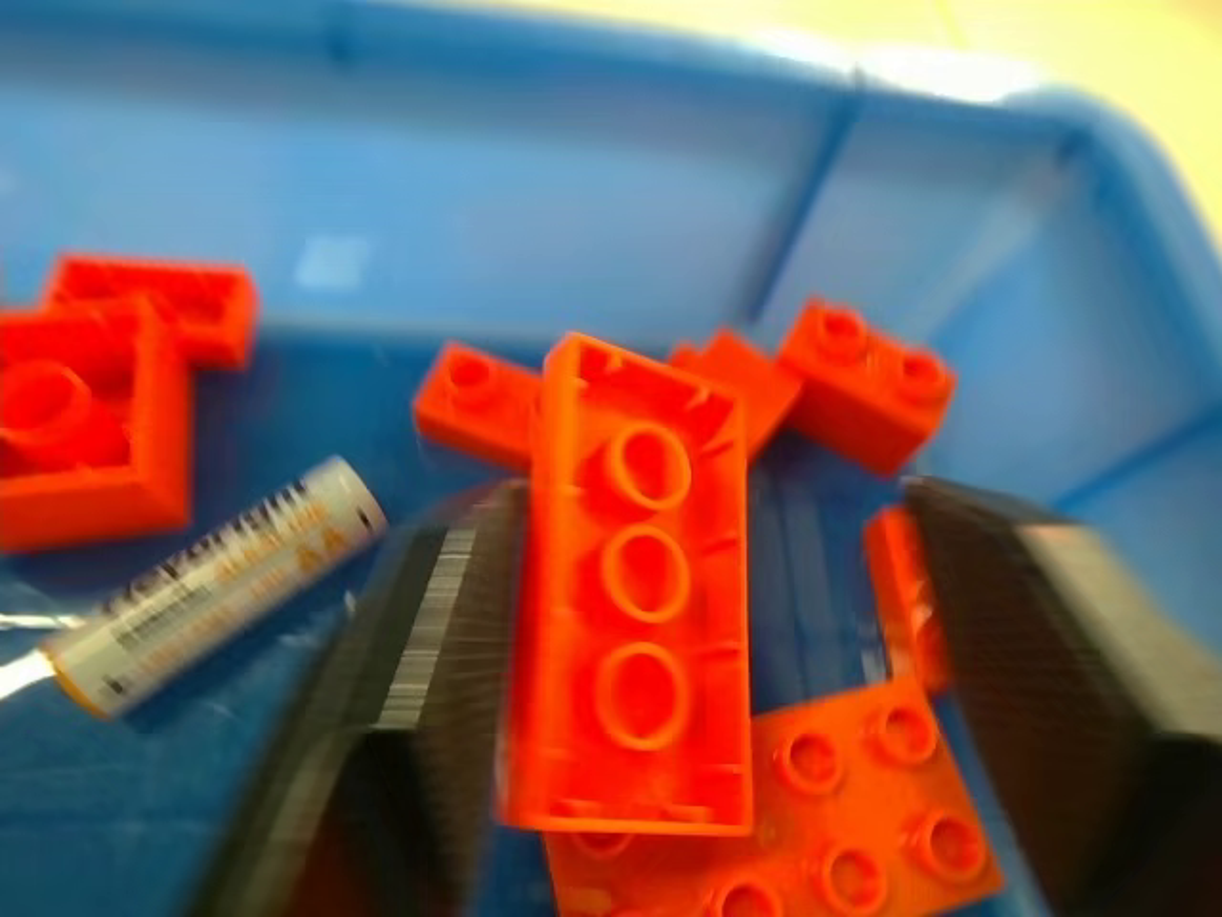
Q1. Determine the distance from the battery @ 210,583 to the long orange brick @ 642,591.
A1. 3 in.

